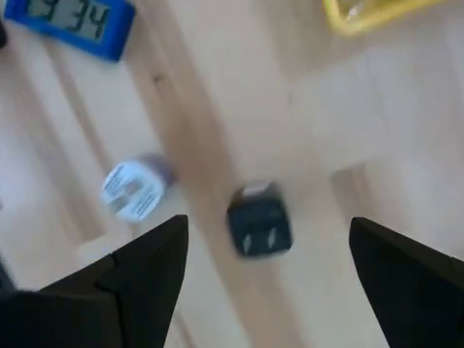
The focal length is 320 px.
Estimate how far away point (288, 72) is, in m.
0.185
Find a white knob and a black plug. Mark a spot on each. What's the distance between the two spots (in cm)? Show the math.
White knob: pixel (133, 188), depth ~ 16.7 cm
Black plug: pixel (260, 221), depth ~ 16.2 cm
Difference across the image ~ 6.9 cm
Depth difference = 16.7 - 16.2 = 0.5 cm
Straight-line distance = sqrt(difference across the image**2 + depth difference**2) = sqrt(6.9**2 + 0.5**2) = 6.9 cm
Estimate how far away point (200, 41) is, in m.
0.184
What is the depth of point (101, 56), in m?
0.175
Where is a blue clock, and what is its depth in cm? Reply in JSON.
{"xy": [73, 22], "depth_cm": 17.4}
